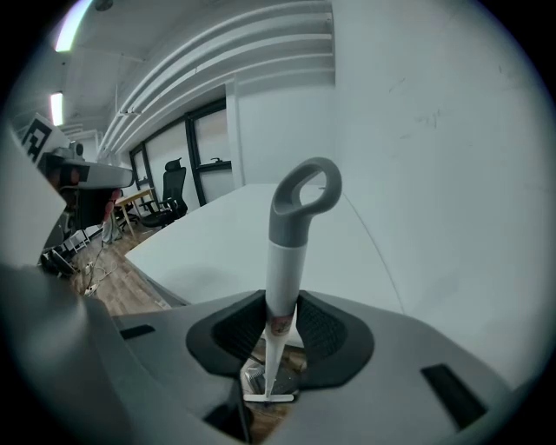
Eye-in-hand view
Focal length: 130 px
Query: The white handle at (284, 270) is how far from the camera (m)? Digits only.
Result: 0.08
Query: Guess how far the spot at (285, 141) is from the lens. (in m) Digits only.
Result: 1.12
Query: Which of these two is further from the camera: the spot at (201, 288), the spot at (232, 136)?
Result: spot at (232, 136)
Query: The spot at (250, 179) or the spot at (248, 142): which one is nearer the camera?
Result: spot at (248, 142)
